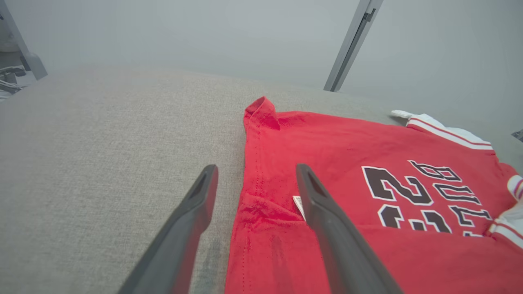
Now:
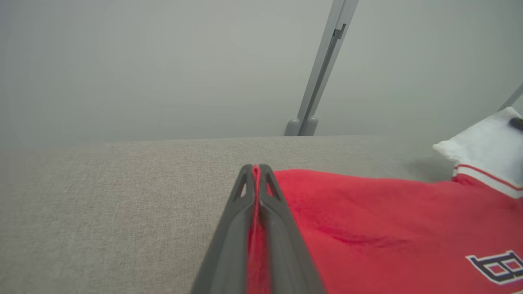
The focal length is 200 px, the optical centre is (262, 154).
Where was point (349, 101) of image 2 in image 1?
[374, 81]
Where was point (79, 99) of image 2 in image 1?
[162, 51]
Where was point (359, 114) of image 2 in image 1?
[384, 95]
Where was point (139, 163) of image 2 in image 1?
[206, 79]
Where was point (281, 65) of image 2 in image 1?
[314, 40]
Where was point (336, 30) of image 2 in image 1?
[366, 13]
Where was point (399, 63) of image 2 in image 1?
[427, 50]
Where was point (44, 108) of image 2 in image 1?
[137, 56]
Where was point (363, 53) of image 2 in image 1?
[391, 36]
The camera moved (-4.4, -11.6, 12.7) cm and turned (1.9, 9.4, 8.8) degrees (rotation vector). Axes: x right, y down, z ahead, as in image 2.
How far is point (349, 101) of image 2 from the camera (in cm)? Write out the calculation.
Match in image 1: (374, 81)
Lens distortion: small
Corrected for the turn = (374, 81) rotated by (-1.9, -9.4, -8.8) degrees = (323, 81)
Parallax in x = 323 − 349 = -26 px
Pixels from centre = 323 − 262 = 61 px
Depth = (focal length × move right − pixels from centre × move ahead) ÷ parallax = (200 × (-4.4) − 61 × 12.7) ÷ (-26) = (-880 − 774.7) ÷ (-26) = -1654.7 ÷ (-26) = 63.6 cm
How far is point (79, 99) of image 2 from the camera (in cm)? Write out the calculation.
Match in image 1: (162, 51)
Lens distortion: too large to triangulate
Depth by eye ≈ 41.5 cm
